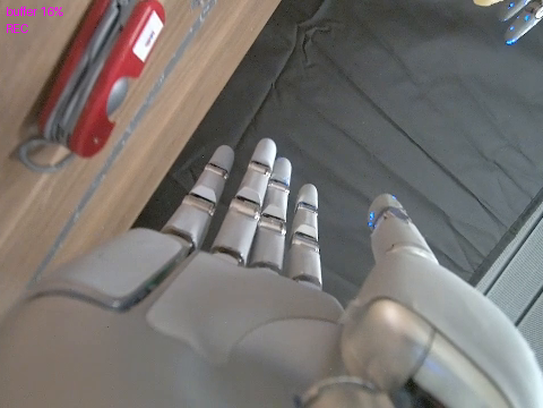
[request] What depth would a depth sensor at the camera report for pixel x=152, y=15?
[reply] ~17.8 centimeters
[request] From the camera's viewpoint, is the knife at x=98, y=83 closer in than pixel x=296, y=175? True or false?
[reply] true
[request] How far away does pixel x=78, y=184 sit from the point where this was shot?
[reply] ~28.2 centimeters
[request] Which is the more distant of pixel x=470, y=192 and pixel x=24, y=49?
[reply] pixel x=470, y=192
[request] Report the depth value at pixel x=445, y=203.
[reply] ~65.3 centimeters
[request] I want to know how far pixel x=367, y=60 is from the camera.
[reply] ~57.7 centimeters
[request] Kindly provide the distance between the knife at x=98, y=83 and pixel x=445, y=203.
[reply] ~75.8 centimeters
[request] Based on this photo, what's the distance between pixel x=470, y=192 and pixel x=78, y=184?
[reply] ~83.3 centimeters
